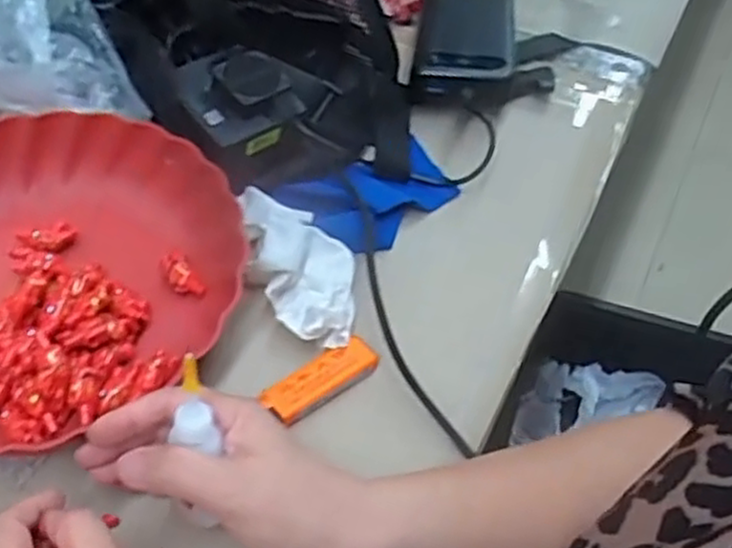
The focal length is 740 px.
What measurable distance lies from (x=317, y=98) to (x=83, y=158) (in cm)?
17.0

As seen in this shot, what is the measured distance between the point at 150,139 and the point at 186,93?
0.043 m

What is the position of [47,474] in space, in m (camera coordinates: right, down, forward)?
(-0.171, 0.107, 0.367)

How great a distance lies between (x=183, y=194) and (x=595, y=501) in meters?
0.298

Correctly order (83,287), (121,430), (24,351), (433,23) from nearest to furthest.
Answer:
1. (121,430)
2. (24,351)
3. (83,287)
4. (433,23)

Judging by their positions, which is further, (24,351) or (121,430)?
(24,351)

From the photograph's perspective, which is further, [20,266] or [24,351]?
[20,266]

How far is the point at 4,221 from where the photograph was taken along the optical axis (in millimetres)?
479

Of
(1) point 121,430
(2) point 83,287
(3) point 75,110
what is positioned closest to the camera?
(1) point 121,430

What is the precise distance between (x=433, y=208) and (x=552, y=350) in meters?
0.797

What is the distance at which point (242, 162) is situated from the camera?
0.497m

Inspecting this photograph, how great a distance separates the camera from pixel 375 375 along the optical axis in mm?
421

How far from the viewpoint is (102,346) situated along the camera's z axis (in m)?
0.398

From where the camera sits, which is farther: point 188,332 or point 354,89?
point 354,89

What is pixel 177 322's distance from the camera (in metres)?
0.442

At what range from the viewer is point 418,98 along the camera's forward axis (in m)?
0.579

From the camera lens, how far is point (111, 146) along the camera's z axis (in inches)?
19.06

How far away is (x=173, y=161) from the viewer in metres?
0.477

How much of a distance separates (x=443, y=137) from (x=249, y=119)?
0.139 metres

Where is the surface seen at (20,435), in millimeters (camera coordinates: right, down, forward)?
(-180, 84, 357)

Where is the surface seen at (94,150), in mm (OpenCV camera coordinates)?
(-183, -83, 486)

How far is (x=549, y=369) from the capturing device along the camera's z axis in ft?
4.185

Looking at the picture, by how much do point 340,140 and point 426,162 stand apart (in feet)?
0.209
